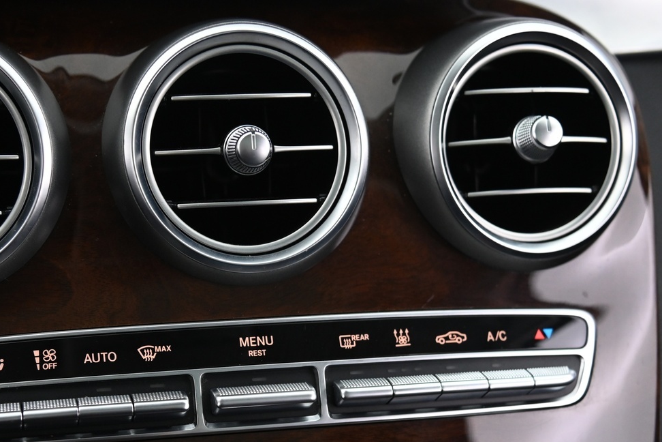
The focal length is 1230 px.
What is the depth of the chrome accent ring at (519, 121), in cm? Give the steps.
Edge pixels: (538, 22), (538, 255)
True span ≈ 7.8 cm
Span in pixels = 255 - 22 = 233 px
Depth = focal length × true span / span in pixels = 1230 × 7.8 / 233 = 41.2 cm
